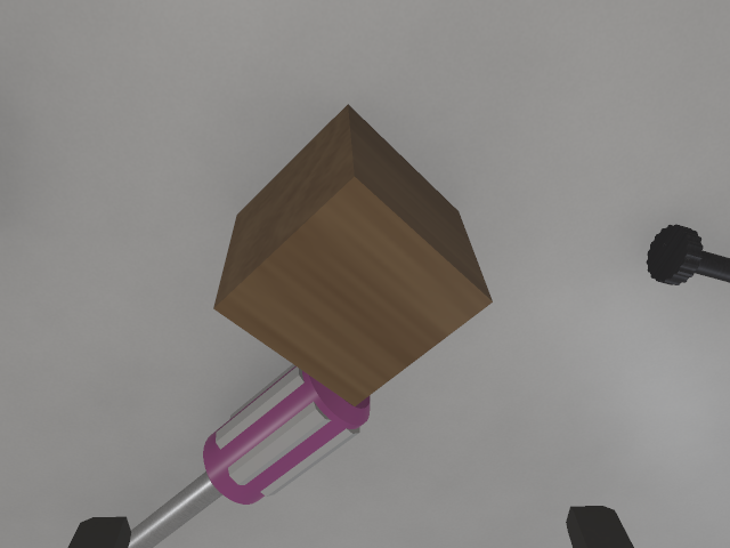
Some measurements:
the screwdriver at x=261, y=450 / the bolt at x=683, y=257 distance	11.2 centimetres.
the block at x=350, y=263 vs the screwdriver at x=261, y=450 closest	The block.
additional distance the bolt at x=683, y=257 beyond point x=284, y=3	2.2 centimetres.
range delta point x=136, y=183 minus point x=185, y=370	-3.1 centimetres.
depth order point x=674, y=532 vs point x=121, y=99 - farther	Point x=674, y=532.
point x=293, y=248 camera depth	11.3 centimetres.
